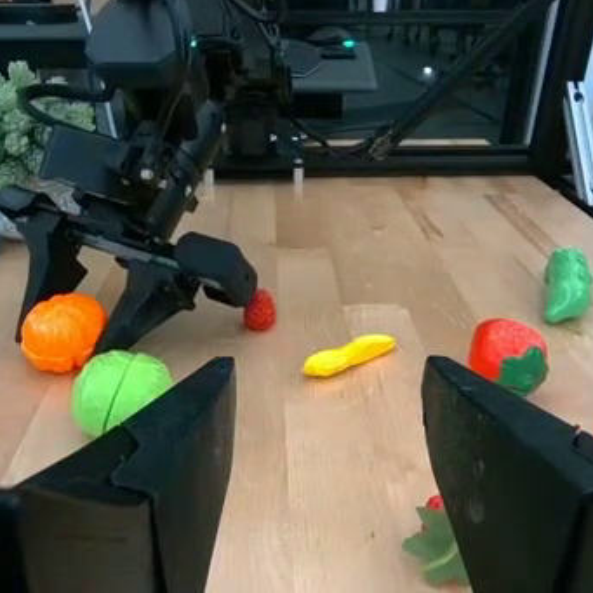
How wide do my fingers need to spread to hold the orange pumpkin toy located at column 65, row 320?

44 mm

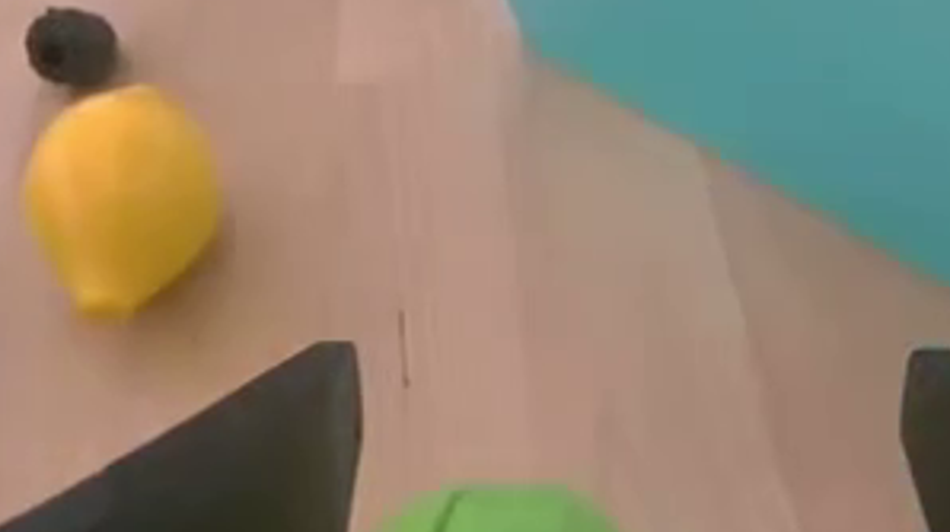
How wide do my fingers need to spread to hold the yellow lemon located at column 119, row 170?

42 mm

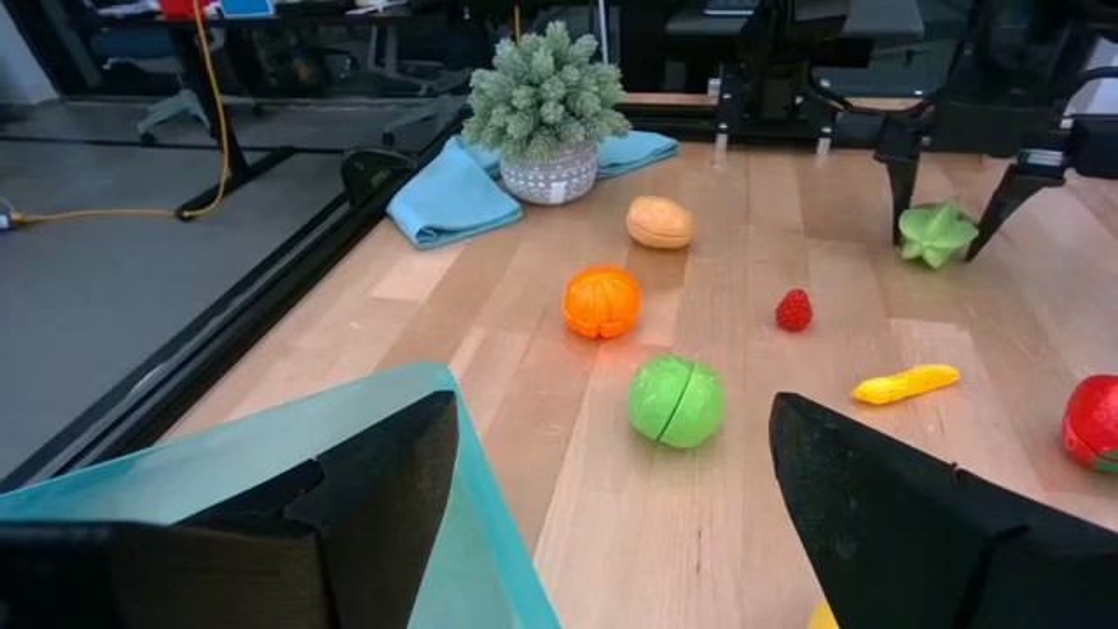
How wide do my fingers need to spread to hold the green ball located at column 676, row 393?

48 mm

